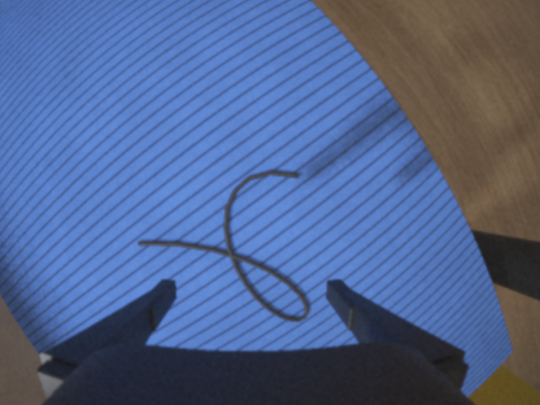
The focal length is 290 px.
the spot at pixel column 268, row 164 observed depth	0.244m.
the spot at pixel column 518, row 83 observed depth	1.202m.
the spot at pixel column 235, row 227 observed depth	0.245m.
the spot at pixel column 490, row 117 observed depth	1.195m.
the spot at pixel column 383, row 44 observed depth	1.146m.
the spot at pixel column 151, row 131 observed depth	0.237m.
